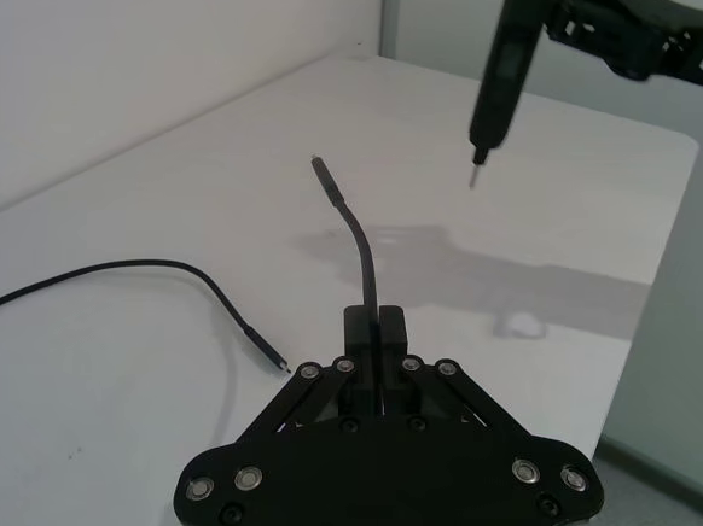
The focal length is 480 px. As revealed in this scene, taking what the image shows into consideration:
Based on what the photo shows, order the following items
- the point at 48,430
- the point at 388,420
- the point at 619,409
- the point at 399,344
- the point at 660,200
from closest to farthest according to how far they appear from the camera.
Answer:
the point at 388,420, the point at 399,344, the point at 48,430, the point at 660,200, the point at 619,409

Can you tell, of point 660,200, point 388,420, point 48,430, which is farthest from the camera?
point 660,200

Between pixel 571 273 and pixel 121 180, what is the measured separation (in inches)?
17.22

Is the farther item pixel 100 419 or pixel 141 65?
pixel 141 65

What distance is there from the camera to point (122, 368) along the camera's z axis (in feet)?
1.02

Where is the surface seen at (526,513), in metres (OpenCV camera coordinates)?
(0.033, 0.048, 0.088)

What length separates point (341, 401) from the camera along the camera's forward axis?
138 mm

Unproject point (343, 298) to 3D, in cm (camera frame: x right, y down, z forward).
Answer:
(-0.6, 2.7, 36.2)

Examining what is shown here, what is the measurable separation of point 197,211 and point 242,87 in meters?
0.28

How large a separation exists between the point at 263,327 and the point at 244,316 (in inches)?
0.74

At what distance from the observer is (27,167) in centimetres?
43.8

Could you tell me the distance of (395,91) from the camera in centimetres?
69.0

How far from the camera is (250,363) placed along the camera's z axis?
1.036 ft

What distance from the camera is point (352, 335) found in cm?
15.7

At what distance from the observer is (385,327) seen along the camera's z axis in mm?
159

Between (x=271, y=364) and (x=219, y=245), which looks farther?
(x=219, y=245)

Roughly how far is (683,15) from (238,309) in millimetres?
319

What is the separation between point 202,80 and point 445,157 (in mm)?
312

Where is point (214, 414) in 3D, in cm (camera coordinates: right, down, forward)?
(-8.3, 9.2, 28.7)

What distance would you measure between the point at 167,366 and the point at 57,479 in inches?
3.36

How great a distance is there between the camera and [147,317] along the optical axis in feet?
1.14

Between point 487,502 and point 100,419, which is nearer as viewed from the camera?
point 487,502

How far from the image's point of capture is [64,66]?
0.43 m
